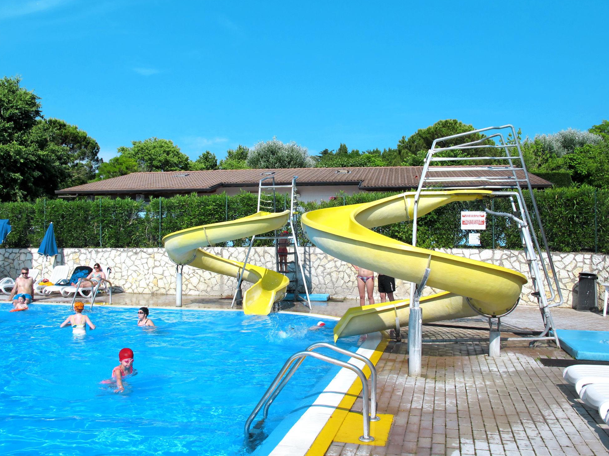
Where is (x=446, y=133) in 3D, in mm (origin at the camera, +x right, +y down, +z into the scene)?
(15056, -9999, 50578)

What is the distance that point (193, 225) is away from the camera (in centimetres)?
1730

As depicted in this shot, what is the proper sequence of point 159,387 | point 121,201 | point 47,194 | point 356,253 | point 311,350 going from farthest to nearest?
point 47,194 > point 121,201 > point 159,387 > point 356,253 > point 311,350

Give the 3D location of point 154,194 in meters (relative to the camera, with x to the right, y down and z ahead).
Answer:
(-9.11, -2.06, 28.77)

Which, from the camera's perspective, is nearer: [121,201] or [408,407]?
[408,407]

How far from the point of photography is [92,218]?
59.4 ft

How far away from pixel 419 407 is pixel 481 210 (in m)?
11.5

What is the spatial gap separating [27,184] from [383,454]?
30.3 meters

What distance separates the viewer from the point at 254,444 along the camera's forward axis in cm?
535

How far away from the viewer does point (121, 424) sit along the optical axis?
6.64m

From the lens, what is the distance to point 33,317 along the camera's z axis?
13.1m

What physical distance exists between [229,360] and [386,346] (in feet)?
10.4

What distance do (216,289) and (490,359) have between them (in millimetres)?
10542

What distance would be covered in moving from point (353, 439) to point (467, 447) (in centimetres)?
100

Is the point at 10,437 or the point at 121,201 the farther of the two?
the point at 121,201

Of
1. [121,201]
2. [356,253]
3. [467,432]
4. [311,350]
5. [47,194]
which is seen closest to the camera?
[467,432]

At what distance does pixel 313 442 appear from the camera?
426 centimetres

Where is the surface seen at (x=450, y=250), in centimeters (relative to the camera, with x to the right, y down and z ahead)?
(455, 71, 1491)

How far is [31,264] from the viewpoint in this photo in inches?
727

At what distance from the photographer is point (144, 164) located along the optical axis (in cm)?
6310

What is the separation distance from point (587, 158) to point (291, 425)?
133ft

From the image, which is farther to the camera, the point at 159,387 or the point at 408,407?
the point at 159,387

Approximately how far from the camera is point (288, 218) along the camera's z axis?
48.0ft
